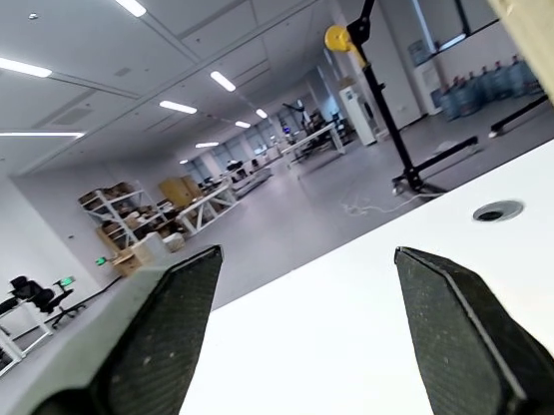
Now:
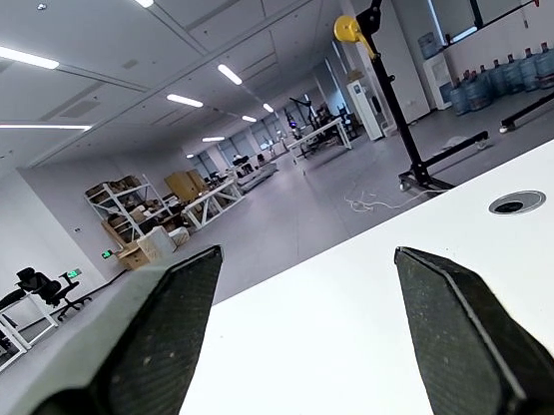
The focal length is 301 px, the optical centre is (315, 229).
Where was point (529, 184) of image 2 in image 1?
[510, 192]
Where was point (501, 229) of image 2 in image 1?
[484, 236]
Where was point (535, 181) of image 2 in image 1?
[516, 190]
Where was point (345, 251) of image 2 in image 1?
[341, 257]
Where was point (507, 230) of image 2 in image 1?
[489, 237]
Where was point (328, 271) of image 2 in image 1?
[326, 277]
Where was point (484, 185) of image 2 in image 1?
[470, 193]
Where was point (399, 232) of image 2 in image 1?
[392, 239]
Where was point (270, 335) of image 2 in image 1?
[271, 338]
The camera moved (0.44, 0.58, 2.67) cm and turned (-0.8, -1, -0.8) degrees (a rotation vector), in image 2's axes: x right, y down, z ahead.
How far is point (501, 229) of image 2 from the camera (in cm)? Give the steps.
Same point in image 1: (484, 236)
Lens distortion: small
With the camera's turn undone = (484, 236) rotated by (0.8, 1, 0.8) degrees = (491, 234)
Disparity in x = 491 - 501 = -10 px
Pixels from centre = 491 - 315 = 176 px
Depth = (focal length * move right - pixels from centre * move ahead) / disparity = (301 * 0.44 - 176 * 2.67) / (-10) = (132.44 - 469.92) / (-10) = -337.48 / (-10) = 33.7 cm
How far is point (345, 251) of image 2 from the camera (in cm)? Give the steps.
Same point in image 1: (341, 257)
Lens distortion: small
With the camera's turn undone = (341, 257) rotated by (0.8, 1, 0.8) degrees = (346, 253)
Disparity in y = 253 - 251 = 2 px, too small to triangulate
Estimated depth ≈ 48.8 cm
